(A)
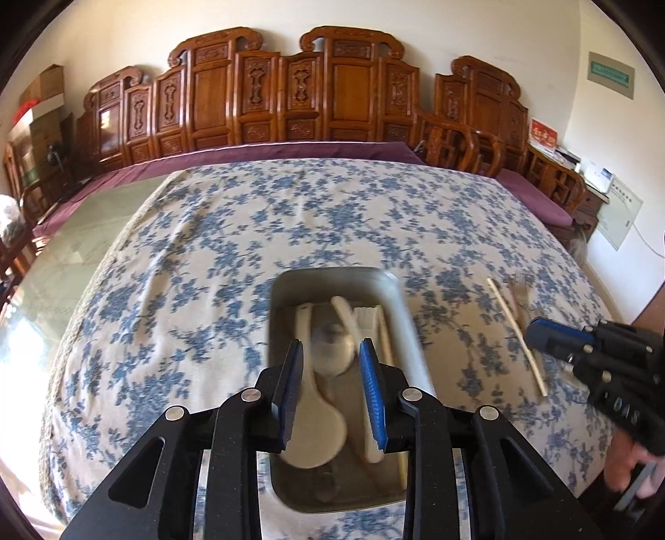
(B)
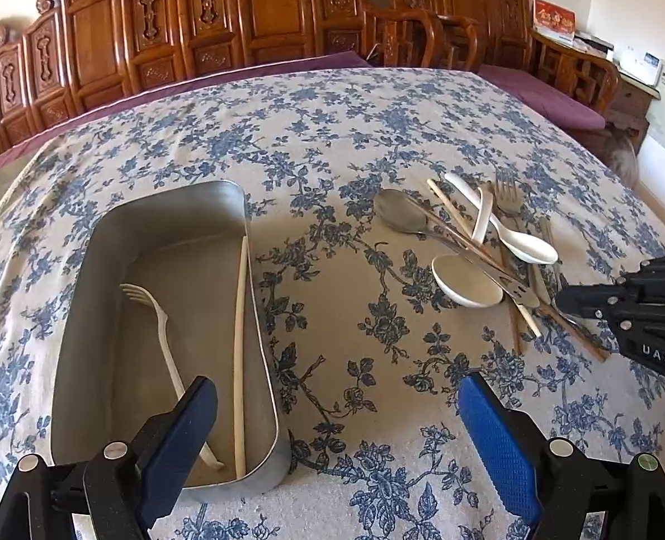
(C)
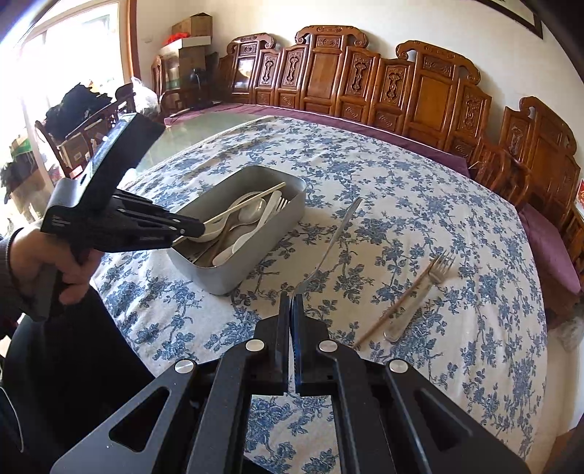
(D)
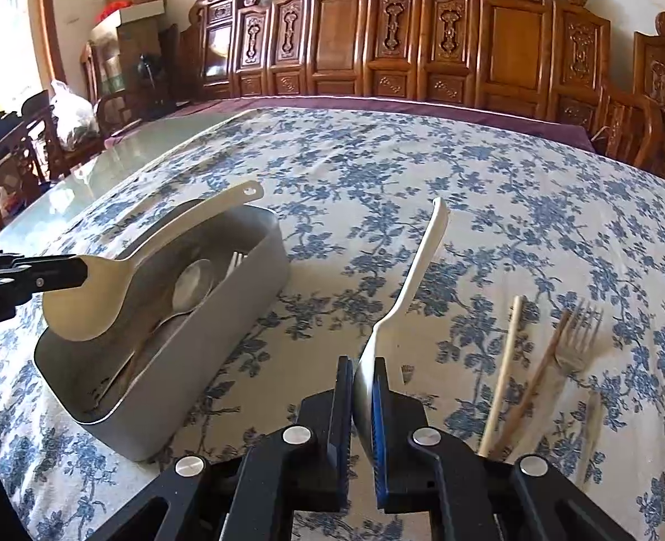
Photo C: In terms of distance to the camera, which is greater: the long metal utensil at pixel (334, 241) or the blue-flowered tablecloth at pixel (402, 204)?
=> The blue-flowered tablecloth sits farther back.
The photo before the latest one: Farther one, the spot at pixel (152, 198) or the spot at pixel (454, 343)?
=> The spot at pixel (152, 198) is the more distant one.
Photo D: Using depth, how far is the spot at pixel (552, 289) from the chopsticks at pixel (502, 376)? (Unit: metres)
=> It's about 0.108 m.
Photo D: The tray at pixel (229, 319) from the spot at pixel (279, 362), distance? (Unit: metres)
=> About 0.044 m, straight-line.
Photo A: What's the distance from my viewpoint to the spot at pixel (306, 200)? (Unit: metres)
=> I'd estimate 0.457 m.
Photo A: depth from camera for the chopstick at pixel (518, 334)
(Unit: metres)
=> It's roughly 0.260 m from the lens.
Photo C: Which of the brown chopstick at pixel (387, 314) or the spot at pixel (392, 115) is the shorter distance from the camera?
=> The brown chopstick at pixel (387, 314) is closer to the camera.
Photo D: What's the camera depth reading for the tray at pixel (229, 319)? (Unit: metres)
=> 0.222 m or so.
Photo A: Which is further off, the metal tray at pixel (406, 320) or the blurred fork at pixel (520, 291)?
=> The blurred fork, it's more distant.
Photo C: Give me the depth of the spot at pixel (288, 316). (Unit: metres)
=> Somewhere near 0.104 m.
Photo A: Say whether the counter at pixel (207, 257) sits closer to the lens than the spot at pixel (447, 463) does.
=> No.
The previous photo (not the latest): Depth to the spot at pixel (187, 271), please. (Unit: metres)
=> Somewhere near 0.254 m.
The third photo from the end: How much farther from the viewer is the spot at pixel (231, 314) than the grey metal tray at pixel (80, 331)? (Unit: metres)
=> The spot at pixel (231, 314) is 0.059 m farther back.
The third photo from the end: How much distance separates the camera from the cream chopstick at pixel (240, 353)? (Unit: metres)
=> Somewhere near 0.206 m.
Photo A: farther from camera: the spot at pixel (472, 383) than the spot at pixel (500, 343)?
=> No.
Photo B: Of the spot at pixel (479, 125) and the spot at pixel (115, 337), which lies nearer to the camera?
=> I'd say the spot at pixel (115, 337).
